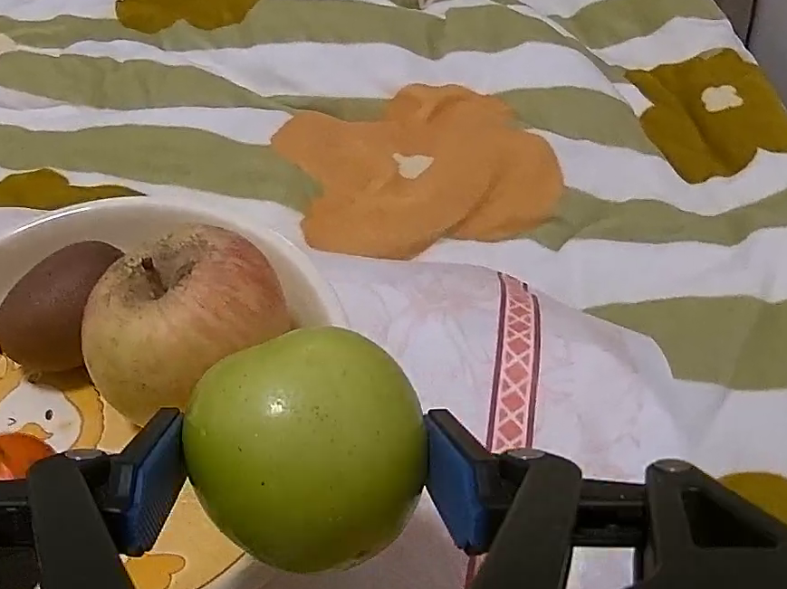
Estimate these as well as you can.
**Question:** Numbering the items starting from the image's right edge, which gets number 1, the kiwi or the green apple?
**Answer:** the green apple

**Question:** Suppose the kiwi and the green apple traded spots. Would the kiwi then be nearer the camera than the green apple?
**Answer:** yes

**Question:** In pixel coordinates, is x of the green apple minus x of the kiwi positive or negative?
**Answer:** positive

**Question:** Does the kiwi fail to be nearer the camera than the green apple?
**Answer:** yes

